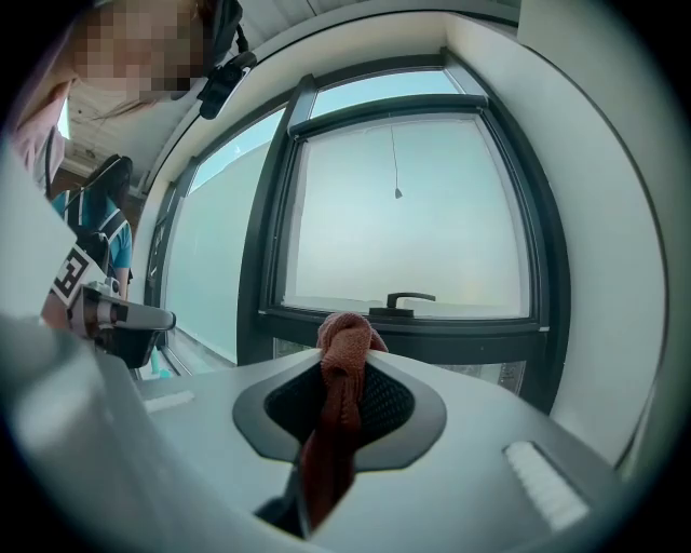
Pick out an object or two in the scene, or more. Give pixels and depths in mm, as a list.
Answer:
- cloth (341,351): 85 mm

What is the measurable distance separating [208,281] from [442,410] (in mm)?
1157

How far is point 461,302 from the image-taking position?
15.51 inches

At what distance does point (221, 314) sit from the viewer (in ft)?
2.369

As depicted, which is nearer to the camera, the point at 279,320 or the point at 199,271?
the point at 279,320

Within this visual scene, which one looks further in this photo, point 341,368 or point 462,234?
point 462,234

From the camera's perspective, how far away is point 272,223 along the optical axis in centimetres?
56.3

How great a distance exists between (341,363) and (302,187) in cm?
73.3

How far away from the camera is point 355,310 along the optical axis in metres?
0.492

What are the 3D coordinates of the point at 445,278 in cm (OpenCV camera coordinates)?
(28.0, 1.7, 42.0)

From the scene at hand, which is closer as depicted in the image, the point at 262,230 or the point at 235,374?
the point at 235,374

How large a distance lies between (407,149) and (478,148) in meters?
0.276

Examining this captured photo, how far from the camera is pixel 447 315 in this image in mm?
401

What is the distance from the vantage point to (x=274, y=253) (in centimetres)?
55.4

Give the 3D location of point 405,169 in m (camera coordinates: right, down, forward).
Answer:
(0.211, -0.366, 0.507)

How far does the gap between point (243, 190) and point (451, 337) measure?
114.8cm

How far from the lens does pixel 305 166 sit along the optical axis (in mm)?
668

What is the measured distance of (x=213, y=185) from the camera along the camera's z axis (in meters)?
1.017
